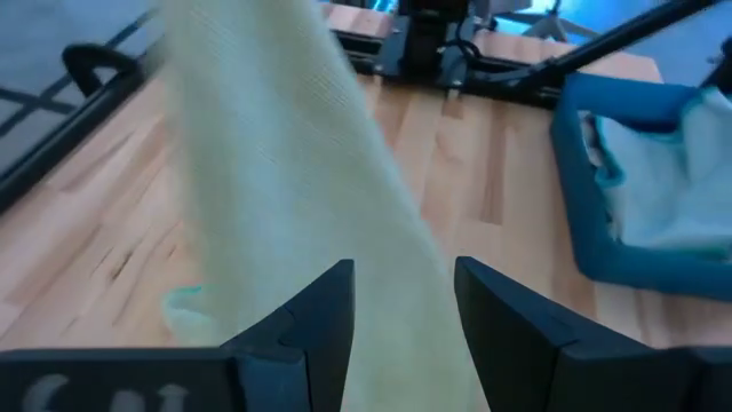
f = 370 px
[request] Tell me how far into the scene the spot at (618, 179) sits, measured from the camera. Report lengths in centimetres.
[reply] 32.5 centimetres.
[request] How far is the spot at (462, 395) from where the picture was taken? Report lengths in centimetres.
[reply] 27.2 centimetres.
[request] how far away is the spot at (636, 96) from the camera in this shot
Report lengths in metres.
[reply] 0.450 metres.
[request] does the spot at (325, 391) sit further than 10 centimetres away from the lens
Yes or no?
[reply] No.
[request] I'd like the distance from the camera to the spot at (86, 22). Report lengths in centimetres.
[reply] 215.2 centimetres.
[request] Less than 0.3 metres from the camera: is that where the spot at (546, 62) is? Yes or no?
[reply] No.
